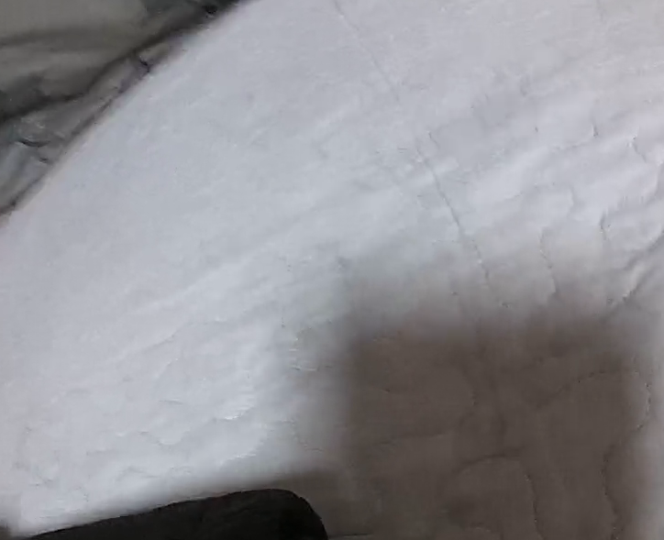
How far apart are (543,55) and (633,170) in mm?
61

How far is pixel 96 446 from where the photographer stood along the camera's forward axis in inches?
7.70

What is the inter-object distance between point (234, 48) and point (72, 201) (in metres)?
0.14

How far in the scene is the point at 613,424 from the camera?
0.360 feet

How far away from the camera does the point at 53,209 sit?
354 mm

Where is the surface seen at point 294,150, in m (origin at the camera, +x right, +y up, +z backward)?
(-0.014, 0.047, -0.218)

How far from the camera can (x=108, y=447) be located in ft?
0.63

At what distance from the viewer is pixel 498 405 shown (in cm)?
12.7

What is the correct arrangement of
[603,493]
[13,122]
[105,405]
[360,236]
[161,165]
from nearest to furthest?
[603,493]
[360,236]
[105,405]
[161,165]
[13,122]

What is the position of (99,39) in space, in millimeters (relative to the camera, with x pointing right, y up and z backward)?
(-164, 183, -374)

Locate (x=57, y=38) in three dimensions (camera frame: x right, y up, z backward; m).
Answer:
(-0.191, 0.185, -0.358)

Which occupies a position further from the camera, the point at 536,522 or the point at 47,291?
the point at 47,291

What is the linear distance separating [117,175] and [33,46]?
0.16 m

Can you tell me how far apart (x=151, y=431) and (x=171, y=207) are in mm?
108

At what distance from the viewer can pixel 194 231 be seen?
227mm

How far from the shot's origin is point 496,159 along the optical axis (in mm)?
164

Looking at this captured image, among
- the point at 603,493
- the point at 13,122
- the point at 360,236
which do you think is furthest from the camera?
the point at 13,122

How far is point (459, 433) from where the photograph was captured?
0.13 metres

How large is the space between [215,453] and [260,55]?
210mm

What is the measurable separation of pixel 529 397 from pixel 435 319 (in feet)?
0.11

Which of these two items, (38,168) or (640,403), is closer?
(640,403)

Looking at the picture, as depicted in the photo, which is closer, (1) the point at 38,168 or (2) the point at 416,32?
(2) the point at 416,32

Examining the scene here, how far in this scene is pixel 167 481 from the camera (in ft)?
0.55
